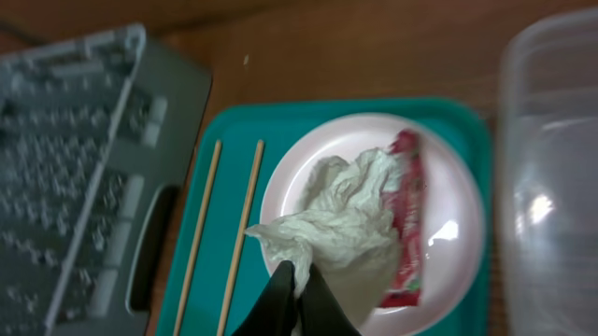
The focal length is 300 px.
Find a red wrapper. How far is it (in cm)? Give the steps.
Pixel: (404, 201)
Edge pixels: (400, 306), (405, 129)
Size in pixels = sqrt((405 - 400)^2 + (306 - 129)^2) = 177 px
Actual size ≈ 13.5 cm
Depth = focal length * actual size / size in pixels = 300 * 13.5 / 177 = 22.9 cm
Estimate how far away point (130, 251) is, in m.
0.342
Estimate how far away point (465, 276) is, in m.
0.212
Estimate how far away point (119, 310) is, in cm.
33.4
